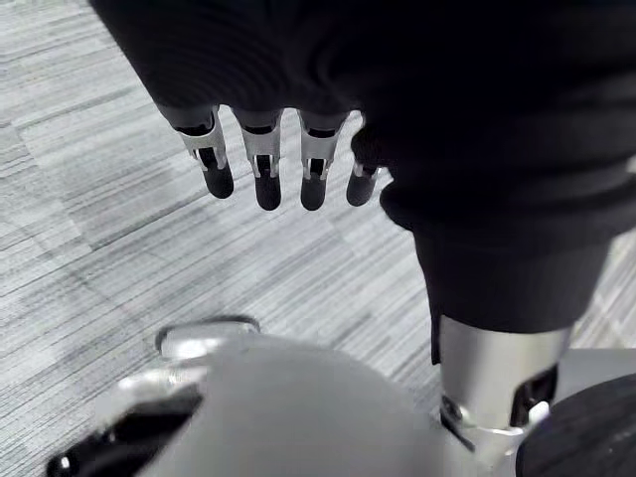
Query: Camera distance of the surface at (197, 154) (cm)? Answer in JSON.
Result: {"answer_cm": 14.0}
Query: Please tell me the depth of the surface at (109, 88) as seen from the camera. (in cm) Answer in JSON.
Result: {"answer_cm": 61.5}
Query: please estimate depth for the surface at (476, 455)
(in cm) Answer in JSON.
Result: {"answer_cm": 18.6}
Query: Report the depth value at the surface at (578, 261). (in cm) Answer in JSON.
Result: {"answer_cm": 7.5}
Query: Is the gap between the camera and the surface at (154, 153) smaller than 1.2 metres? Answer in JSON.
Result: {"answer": true}
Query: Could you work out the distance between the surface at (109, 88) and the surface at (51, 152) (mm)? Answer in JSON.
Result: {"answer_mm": 174}
